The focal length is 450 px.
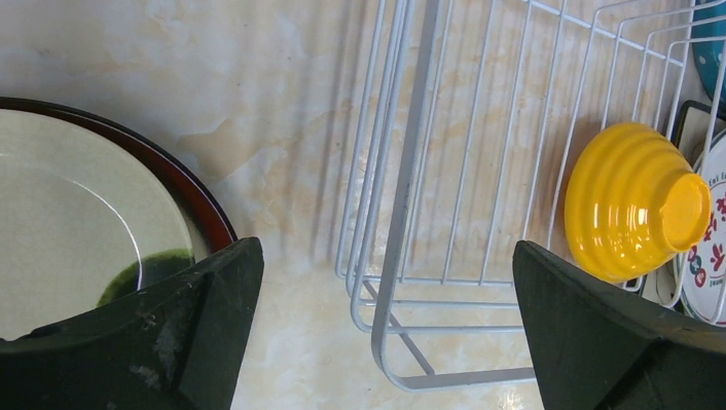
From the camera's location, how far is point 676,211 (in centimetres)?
28.6

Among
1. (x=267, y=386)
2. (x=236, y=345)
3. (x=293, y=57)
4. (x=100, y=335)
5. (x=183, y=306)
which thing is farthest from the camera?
(x=267, y=386)

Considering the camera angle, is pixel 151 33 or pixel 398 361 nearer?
pixel 151 33

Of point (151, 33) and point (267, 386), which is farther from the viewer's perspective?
point (267, 386)

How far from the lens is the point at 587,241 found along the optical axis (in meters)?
0.31

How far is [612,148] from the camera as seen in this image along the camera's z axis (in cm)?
30.0

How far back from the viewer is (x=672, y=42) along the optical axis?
1.229 feet

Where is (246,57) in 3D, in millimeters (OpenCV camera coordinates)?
(-64, -82, 247)

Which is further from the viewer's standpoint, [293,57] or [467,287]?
[467,287]

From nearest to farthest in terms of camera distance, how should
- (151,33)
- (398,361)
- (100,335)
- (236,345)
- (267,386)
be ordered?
(100,335) < (236,345) < (151,33) < (267,386) < (398,361)

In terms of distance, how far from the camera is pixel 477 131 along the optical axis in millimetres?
311

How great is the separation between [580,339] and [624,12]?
0.36 m

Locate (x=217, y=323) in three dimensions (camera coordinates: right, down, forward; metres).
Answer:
(-0.036, 0.029, 0.113)

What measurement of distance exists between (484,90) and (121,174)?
231mm

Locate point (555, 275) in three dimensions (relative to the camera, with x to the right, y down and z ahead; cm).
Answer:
(4.8, 1.8, 10.9)

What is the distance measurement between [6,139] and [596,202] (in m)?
0.33

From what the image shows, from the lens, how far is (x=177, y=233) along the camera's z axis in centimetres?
22.0

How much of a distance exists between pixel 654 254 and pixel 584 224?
51mm

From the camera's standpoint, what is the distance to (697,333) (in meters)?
0.07

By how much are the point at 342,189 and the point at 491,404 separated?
21.3 centimetres

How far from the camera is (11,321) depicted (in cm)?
21.3

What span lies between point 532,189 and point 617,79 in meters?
0.13

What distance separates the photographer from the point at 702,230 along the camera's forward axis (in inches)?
11.82
